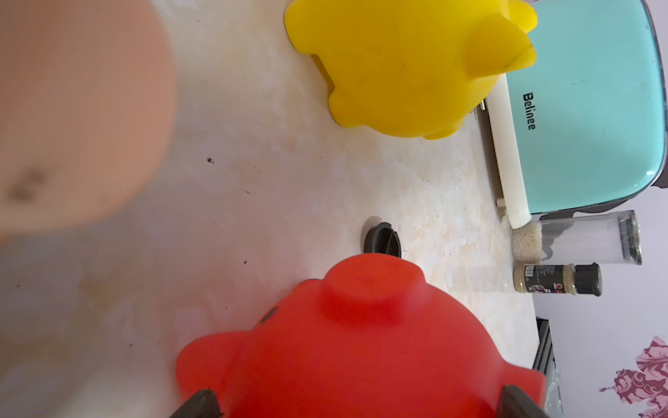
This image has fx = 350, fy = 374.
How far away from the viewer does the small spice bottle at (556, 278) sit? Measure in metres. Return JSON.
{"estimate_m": 0.469}
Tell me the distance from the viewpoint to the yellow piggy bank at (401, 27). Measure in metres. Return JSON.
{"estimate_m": 0.160}
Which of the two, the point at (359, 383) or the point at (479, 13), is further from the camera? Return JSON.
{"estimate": "point at (479, 13)"}
